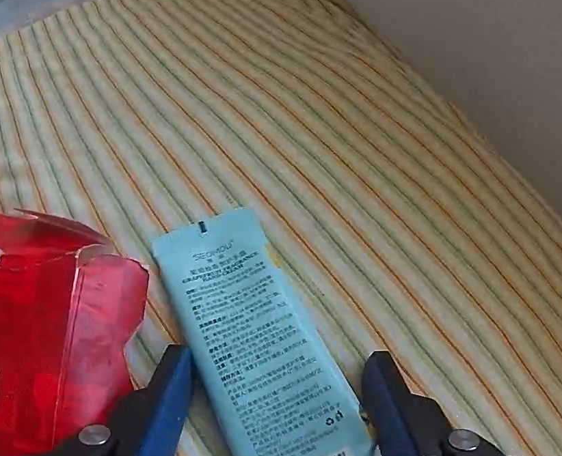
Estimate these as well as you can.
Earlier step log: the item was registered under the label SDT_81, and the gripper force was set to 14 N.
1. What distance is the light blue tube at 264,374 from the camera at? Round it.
0.11 m.
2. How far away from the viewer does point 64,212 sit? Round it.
0.14 m.
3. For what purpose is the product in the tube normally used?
It is normally used to moisturise and soften the skin of the hands.
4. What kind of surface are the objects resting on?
The objects are resting on a surface covered with striped fabric.
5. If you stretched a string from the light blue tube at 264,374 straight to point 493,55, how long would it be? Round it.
0.19 m.
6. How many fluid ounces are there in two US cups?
There are 16 US fluid ounces in two US cups.
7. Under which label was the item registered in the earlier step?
The label was SDT_81.
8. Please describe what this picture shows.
The picture shows a light blue tube of hand cream with printed text lying on a striped fabric beside a torn red box, with the dark fingers of a gripper at the lower edge.
